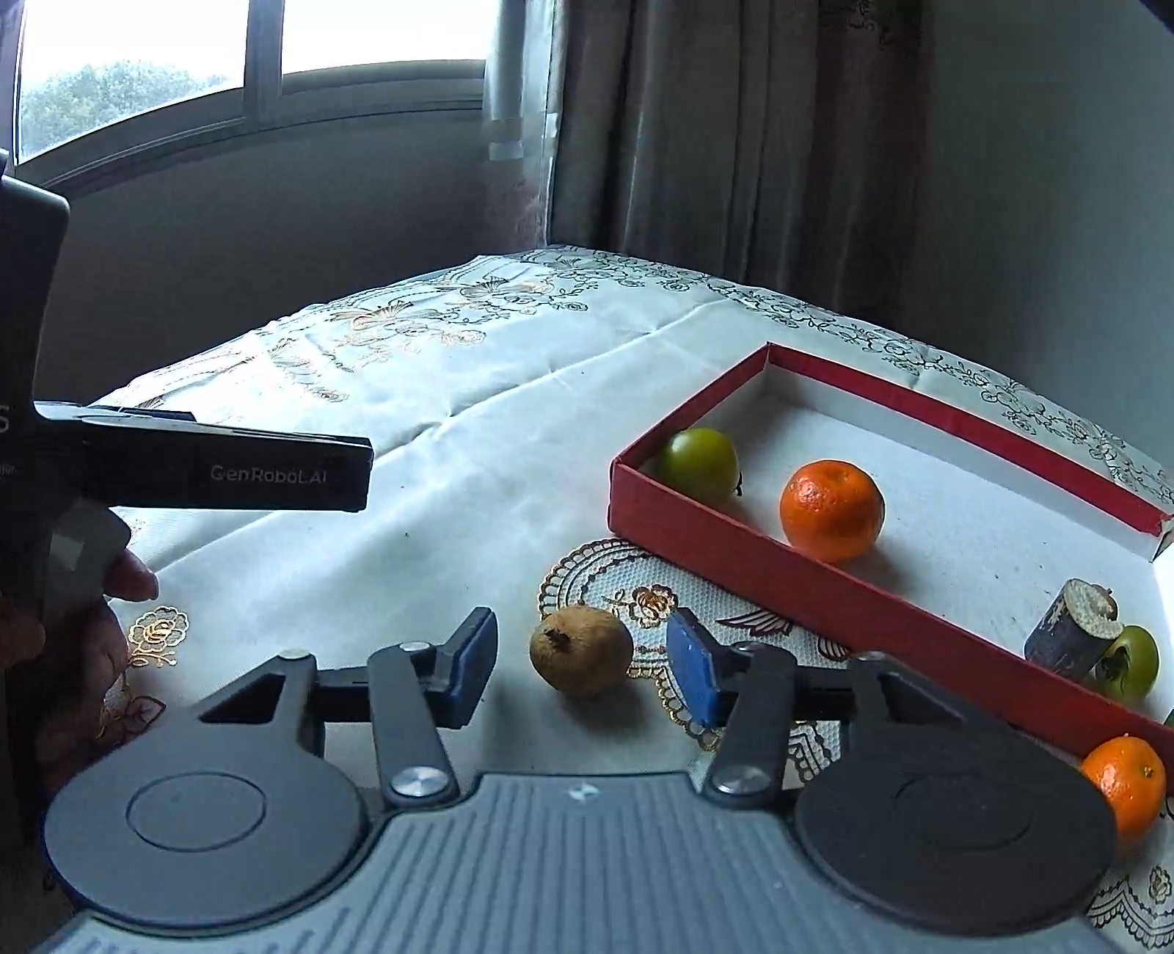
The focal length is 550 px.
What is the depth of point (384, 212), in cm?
74.7
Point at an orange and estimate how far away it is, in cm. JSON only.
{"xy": [829, 505], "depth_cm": 19.6}
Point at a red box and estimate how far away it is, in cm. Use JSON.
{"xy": [698, 538], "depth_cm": 19.5}
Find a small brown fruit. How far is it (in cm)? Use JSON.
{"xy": [580, 647], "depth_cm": 15.3}
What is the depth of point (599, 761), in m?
0.144
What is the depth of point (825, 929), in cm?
3.3
